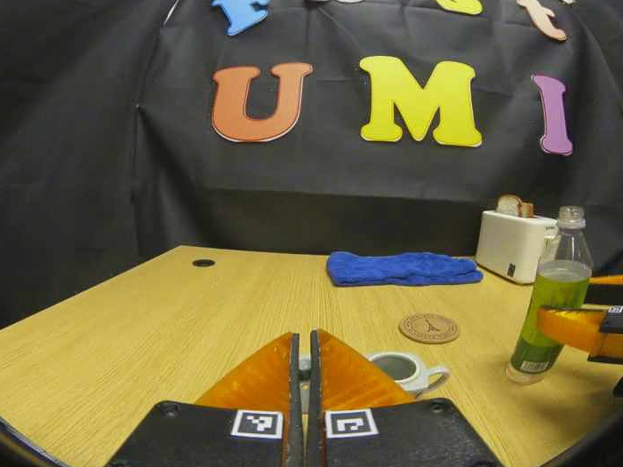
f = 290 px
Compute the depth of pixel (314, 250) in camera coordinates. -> Around 79.0 centimetres
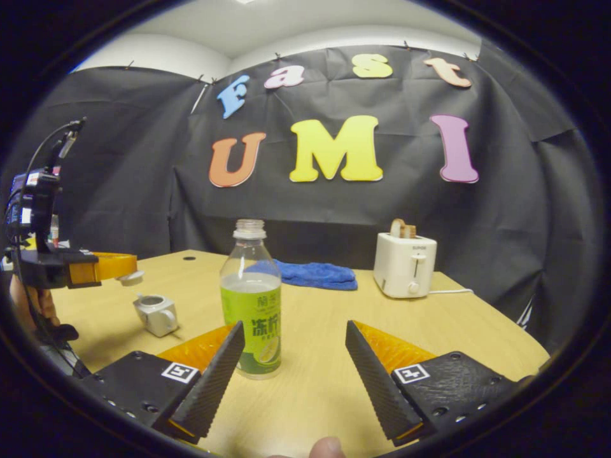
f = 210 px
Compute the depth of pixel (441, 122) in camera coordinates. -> Around 55.7 centimetres
